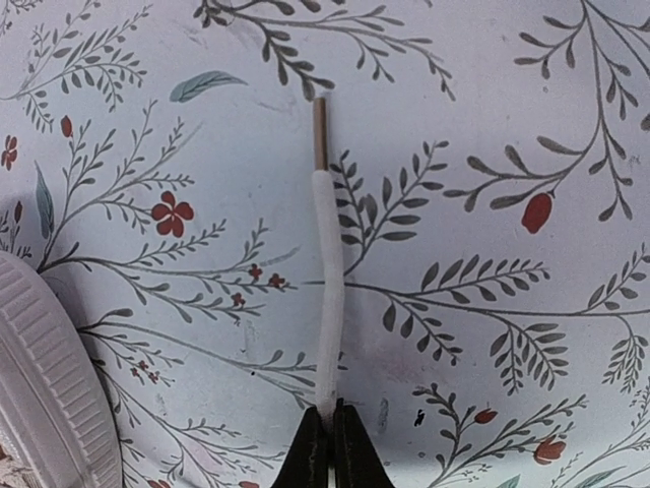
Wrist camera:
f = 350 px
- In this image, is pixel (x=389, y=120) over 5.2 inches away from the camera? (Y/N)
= N
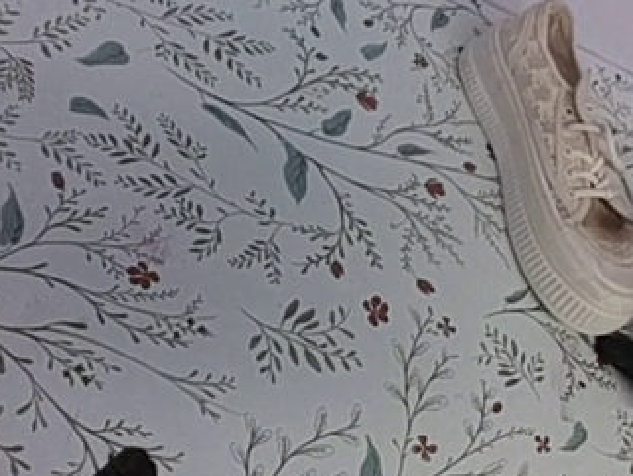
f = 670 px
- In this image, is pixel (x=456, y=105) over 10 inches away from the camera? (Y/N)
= Y
